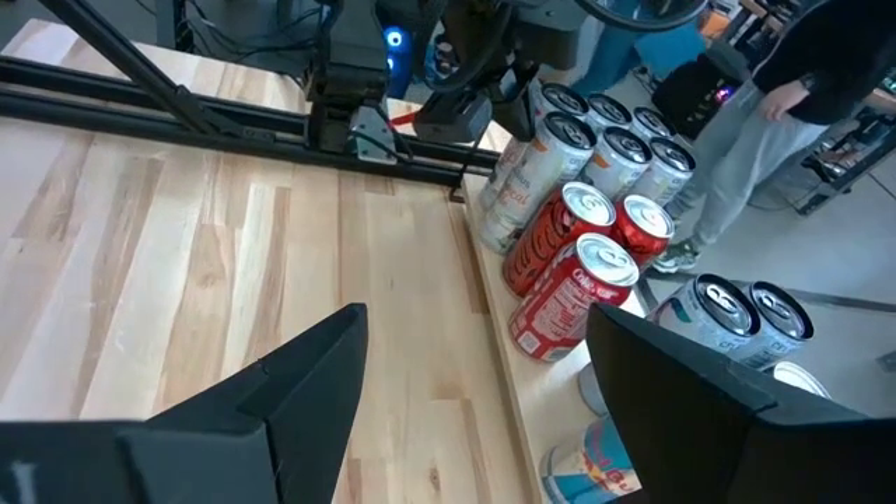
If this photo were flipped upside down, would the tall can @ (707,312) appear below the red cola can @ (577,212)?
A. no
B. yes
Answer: A. no
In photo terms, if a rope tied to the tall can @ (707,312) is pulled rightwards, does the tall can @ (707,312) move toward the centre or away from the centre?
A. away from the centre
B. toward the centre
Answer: A. away from the centre
